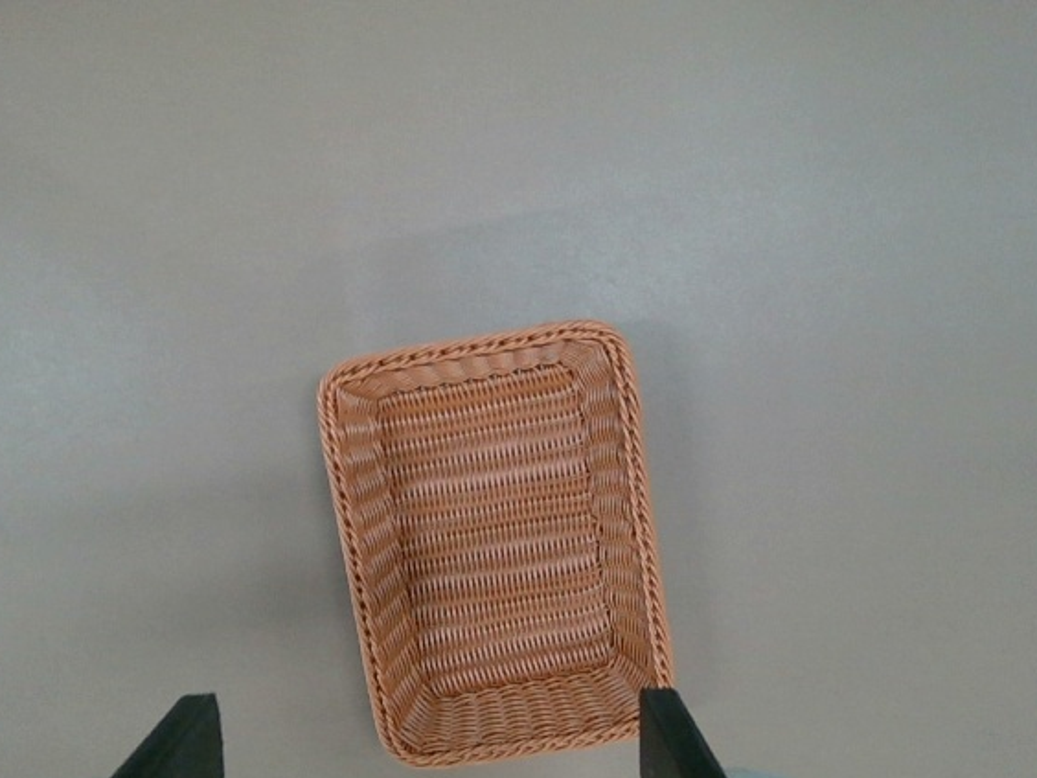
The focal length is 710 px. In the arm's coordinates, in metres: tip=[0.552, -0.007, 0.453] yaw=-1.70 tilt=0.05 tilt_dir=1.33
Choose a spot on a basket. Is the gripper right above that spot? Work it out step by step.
Basket: at (484, 455)
Going straight down, the gripper lands at: (487, 456)
Error right in the image ≈ -0.002 m
Error up in the image ≈ 0.002 m
Image right, in the arm's axes = (cos(yaw), sin(yaw)) = (cos(-1.70), sin(-1.70)) = (-0.129, -0.992)
Image up, in the arm's axes = (-sin(yaw), cos(yaw)) = (0.992, -0.129)
Move = error right × image right + error up × image up = -0.002 × (-0.129, -0.992) + 0.002 × (0.992, -0.129) = (0.002, 0.002) m
Target = tip + move = (0.552, -0.007) + (0.002, 0.002) = (0.554, -0.005) m
Distance to move = √(0.002² + 0.002²) = 0.003 m
Lined up (within 0.02 m)? 0.003 < 0.02, so yes
